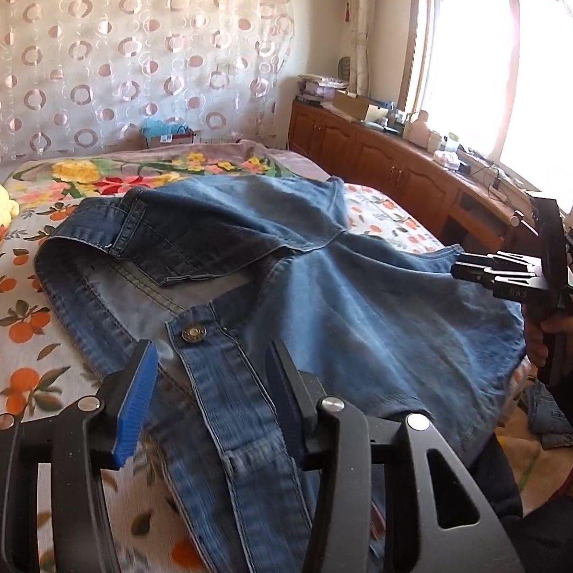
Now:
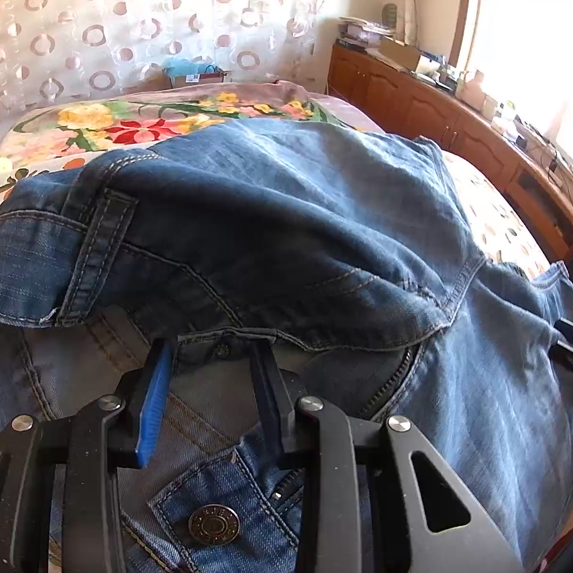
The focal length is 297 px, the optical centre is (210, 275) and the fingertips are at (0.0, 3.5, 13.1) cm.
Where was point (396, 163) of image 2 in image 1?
[292, 192]
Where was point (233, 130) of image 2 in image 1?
[190, 183]
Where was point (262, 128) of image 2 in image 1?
[209, 181]
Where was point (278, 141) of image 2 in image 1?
[218, 189]
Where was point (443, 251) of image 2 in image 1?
[311, 231]
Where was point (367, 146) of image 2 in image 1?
[275, 184]
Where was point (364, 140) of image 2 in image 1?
[275, 181]
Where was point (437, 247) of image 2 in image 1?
[307, 230]
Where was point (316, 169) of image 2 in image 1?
[239, 203]
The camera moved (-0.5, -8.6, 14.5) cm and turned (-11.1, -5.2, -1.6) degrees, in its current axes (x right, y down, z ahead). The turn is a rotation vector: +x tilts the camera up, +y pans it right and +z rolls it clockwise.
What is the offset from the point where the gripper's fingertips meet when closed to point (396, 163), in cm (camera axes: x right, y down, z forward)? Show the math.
Same point in image 1: (292, 192)
Lens distortion: too large to triangulate
Estimated depth ≈ 19.5 cm
Right of the camera ≈ 15.2 cm
Down from the camera ≈ -9.2 cm
Offset = (right, down, depth) - fingertips = (15.2, -9.2, 19.5) - (0.0, 3.5, 13.1) = (15.2, -12.7, 6.4) cm
Is that point where the fingertips would close? no
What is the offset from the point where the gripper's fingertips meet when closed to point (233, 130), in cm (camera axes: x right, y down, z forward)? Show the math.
Same point in image 1: (190, 183)
Lens distortion: too large to triangulate
Estimated depth ≈ 21.3 cm
Right of the camera ≈ 1.8 cm
Down from the camera ≈ -11.4 cm
Offset = (right, down, depth) - fingertips = (1.8, -11.4, 21.3) - (0.0, 3.5, 13.1) = (1.8, -14.9, 8.2) cm
Is that point where the fingertips would close? no
